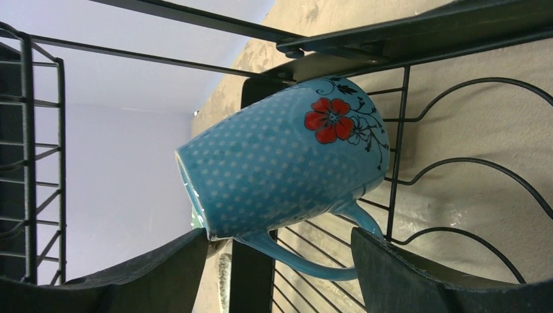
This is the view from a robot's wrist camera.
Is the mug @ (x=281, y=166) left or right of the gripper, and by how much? 0.2 cm to the right
